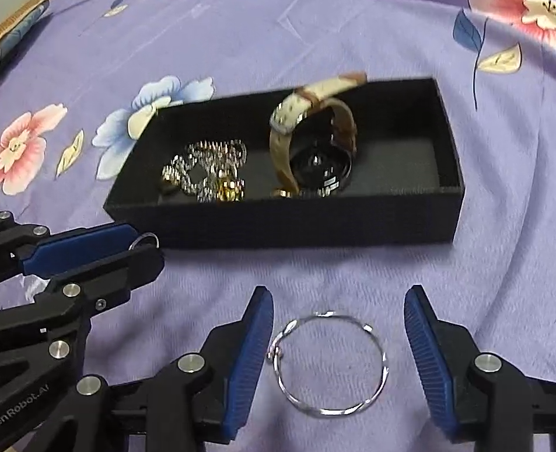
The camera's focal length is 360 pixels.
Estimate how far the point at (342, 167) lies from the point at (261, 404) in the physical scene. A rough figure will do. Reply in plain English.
I get 14 cm.
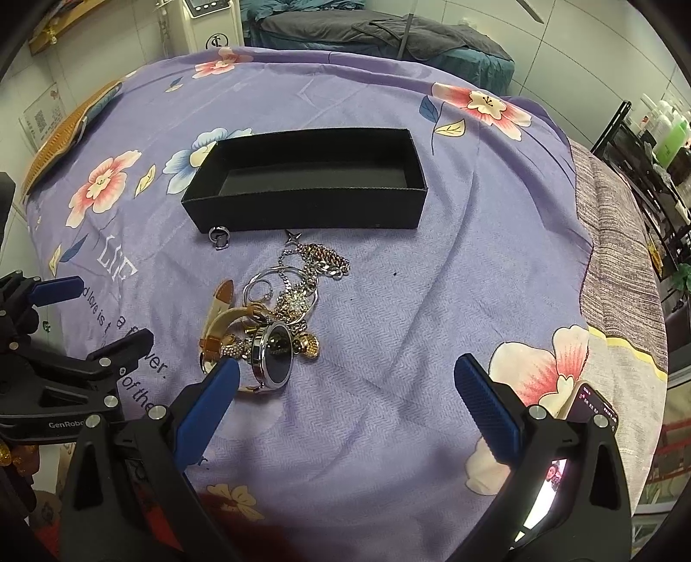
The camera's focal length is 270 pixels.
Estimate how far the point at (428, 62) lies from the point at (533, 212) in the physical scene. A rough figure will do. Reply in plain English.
I get 72 cm.
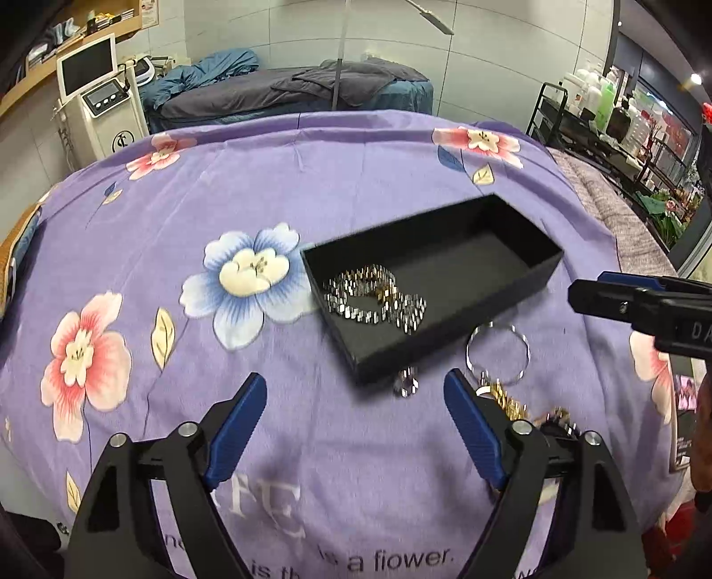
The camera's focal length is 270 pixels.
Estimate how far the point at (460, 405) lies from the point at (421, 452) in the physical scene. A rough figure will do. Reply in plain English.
I get 7 cm.
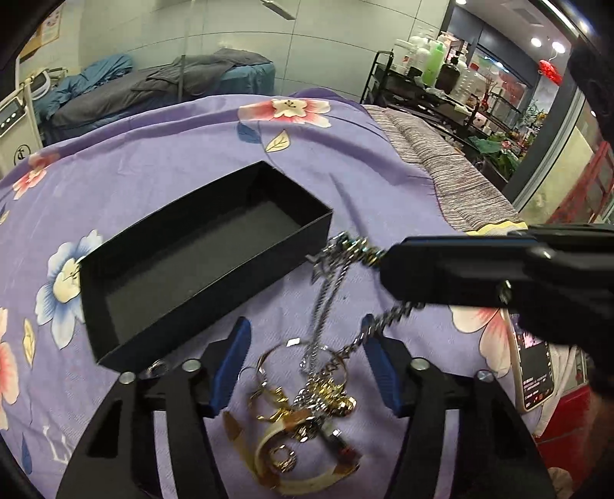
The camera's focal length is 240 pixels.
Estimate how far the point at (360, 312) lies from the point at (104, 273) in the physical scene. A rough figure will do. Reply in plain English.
I get 22 cm.
